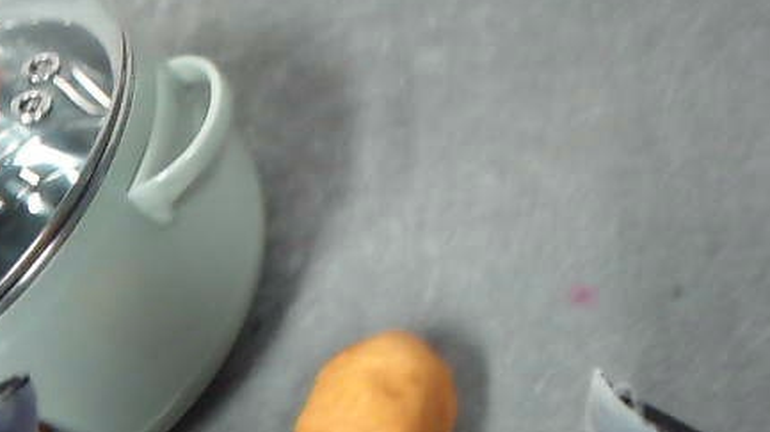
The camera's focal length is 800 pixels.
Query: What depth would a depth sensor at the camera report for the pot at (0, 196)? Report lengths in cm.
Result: 44.6 centimetres.
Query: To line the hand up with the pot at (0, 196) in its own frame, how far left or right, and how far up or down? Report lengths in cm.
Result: Left 18.1 centimetres, down 6.5 centimetres.
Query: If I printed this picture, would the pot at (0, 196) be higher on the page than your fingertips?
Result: Yes.
